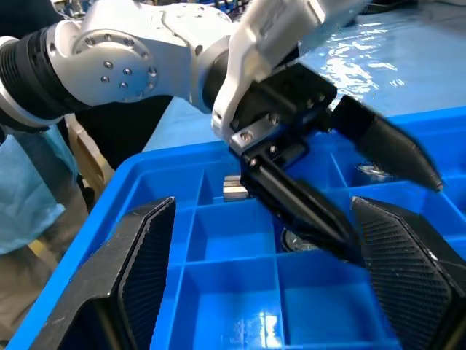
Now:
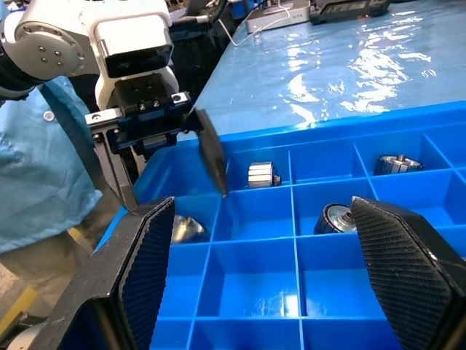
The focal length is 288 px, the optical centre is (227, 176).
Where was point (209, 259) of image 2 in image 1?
[181, 282]
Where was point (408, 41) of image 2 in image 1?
[375, 51]
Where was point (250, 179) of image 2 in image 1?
[226, 190]
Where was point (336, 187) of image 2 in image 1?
hidden
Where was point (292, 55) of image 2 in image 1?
hidden
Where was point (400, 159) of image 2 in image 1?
[377, 168]
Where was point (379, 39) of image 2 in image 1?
[349, 48]
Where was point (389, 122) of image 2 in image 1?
hidden
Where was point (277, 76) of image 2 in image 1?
hidden
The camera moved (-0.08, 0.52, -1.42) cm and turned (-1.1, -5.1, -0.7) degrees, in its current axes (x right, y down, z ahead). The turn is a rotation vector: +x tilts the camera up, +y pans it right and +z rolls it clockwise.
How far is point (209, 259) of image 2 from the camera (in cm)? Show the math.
Match in image 1: (181, 282)
Lens distortion: small
With the camera's turn undone = (181, 282) rotated by (1.1, 5.1, 0.7) degrees = (206, 274)
Parallax in y = 274 − 259 = 15 px
Pixels from centre = 274 − 176 = 98 px
Depth = (focal length × move down − pixels from centre × move ahead) / parallax = (288 × 0.52 − 98 × (-1.42)) / 15 = (149.76 − (-139.16)) / 15 = 288.92 / 15 = 19.3 cm
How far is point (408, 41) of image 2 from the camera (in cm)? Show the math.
Match in image 1: (375, 51)
Lens distortion: small
With the camera's turn undone = (375, 51) rotated by (1.1, 5.1, 0.7) degrees = (412, 40)
Parallax in x = 412 − 408 = 4 px, too small to triangulate
Estimated depth ≈ 52.9 cm
